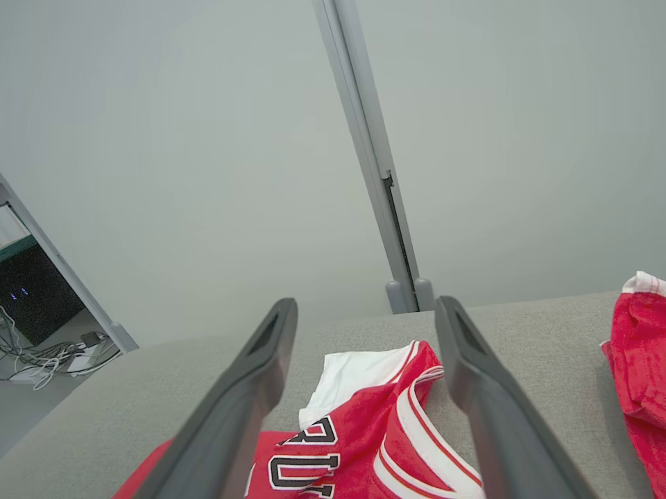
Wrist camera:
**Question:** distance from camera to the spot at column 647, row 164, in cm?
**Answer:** 54.4 cm

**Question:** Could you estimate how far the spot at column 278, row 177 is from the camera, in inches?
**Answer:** 29.9 in

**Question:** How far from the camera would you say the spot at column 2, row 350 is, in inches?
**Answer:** 61.2 in

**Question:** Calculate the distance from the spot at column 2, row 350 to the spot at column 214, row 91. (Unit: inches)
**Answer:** 65.4 in

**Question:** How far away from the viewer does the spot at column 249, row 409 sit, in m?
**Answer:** 0.074 m

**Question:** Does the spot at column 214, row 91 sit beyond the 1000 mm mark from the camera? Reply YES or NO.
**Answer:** NO

